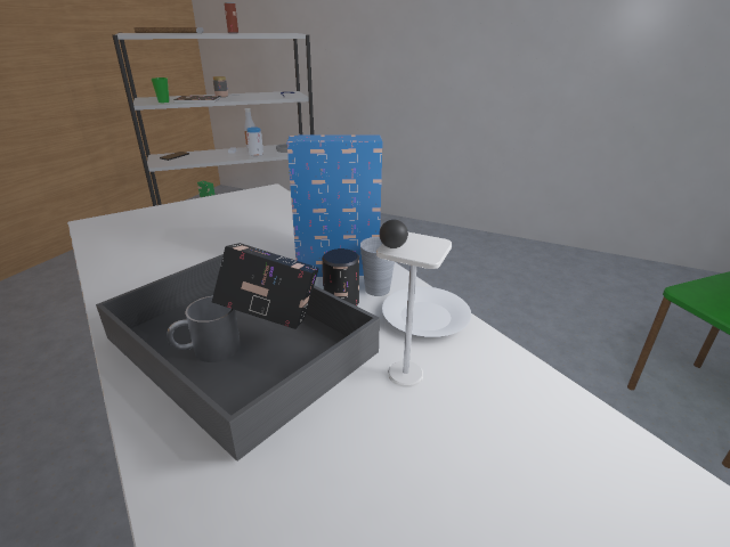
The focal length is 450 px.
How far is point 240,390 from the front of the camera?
0.707m

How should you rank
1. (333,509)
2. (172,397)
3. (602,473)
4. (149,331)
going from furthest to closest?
(149,331) → (172,397) → (602,473) → (333,509)

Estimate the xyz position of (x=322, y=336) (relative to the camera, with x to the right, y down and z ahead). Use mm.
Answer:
(-79, 117, 827)

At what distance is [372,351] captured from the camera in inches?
30.58

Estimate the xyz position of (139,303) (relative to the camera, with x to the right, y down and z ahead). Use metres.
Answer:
(-0.424, 0.057, 0.839)

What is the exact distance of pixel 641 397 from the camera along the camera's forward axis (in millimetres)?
1749

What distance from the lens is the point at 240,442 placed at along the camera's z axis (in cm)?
58.8

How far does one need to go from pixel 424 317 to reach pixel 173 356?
467 mm

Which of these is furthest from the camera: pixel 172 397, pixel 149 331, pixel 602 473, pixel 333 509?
pixel 149 331

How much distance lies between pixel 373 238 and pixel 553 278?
191.3 cm

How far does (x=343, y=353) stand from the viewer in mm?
709

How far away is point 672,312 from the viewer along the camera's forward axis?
225.8 centimetres

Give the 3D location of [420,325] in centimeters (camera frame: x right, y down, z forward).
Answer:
(10.7, 10.0, 85.9)

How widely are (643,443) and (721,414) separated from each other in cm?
144.1

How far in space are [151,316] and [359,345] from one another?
1.404ft

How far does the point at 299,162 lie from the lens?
889 millimetres

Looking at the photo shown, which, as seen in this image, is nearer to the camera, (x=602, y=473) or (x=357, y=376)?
(x=602, y=473)

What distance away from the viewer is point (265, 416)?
0.610m

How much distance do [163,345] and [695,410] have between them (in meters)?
1.882

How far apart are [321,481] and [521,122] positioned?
262.9 centimetres

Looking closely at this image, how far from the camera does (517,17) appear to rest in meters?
2.466

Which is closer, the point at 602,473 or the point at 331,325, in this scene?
the point at 602,473

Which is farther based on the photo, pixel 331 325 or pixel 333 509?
pixel 331 325
